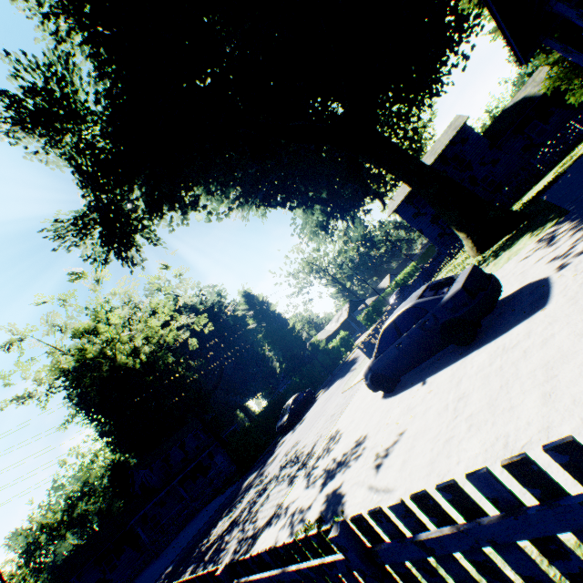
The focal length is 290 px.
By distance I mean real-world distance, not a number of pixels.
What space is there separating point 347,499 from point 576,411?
4199mm

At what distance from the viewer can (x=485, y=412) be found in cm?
424

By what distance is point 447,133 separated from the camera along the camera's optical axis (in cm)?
3047

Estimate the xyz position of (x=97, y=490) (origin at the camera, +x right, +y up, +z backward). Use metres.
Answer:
(-44.53, -45.79, -67.06)

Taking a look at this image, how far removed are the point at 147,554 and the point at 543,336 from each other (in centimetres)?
4444

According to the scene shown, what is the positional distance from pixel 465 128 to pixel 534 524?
35173 mm

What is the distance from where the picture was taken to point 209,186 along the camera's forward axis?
15.8 meters

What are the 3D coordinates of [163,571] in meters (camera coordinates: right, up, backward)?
(-7.81, -17.10, -17.80)

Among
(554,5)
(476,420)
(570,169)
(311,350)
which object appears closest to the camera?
(476,420)

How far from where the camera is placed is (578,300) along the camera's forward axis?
460 centimetres

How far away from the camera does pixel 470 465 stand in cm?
360

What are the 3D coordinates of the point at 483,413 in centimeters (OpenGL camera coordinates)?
(280, -178, -426)

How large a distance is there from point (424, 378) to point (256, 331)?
58.8 meters

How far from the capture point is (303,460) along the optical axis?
11.0 meters

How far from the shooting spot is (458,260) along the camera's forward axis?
918 inches

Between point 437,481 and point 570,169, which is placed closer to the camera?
point 437,481

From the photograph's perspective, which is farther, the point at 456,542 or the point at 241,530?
the point at 241,530

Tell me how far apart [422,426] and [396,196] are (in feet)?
115

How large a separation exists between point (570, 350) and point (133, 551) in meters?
44.7

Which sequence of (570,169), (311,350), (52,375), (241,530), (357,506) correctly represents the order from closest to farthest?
(357,506)
(241,530)
(570,169)
(52,375)
(311,350)

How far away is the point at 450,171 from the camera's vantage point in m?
29.7

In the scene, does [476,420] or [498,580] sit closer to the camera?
[498,580]

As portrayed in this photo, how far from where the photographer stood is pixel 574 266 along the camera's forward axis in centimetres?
568
